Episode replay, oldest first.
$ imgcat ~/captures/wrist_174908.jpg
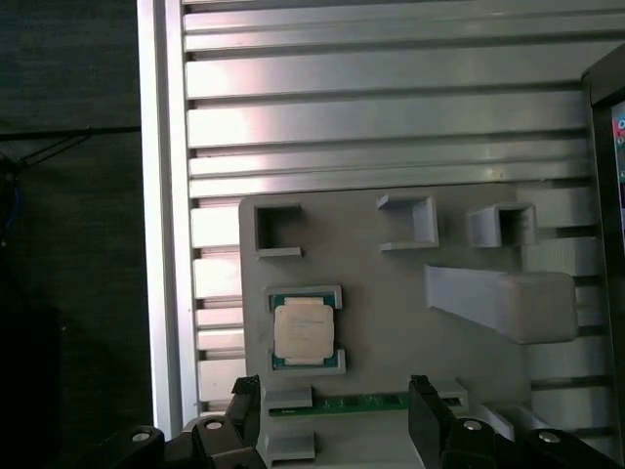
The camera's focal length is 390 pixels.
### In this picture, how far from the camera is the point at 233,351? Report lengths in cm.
30.4

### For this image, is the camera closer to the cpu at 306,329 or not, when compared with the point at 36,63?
Yep

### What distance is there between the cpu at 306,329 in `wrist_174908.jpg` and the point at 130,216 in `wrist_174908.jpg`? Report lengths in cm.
104.1

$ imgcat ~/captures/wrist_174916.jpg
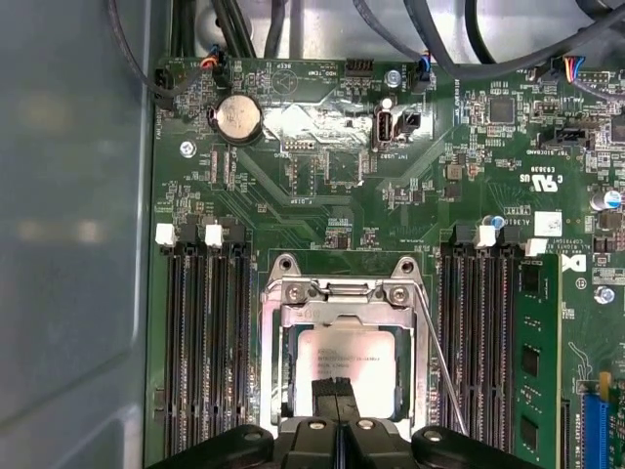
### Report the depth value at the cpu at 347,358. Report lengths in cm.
16.9

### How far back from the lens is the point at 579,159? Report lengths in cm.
18.0

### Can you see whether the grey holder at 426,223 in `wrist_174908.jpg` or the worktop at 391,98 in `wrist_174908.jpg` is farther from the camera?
worktop

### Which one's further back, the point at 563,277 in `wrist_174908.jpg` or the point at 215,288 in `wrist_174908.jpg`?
point at 215,288 in `wrist_174908.jpg`

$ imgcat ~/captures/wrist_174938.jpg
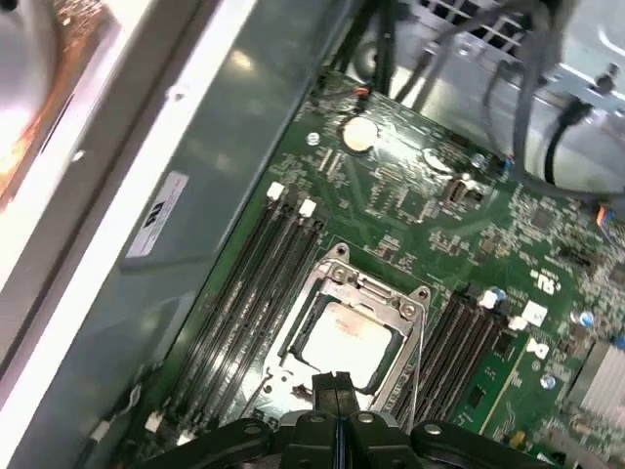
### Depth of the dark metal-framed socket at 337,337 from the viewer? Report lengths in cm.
22.5

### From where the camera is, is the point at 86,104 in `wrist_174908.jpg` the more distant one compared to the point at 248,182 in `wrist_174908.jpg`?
Yep

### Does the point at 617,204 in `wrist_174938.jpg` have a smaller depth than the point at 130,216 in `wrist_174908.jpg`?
Yep

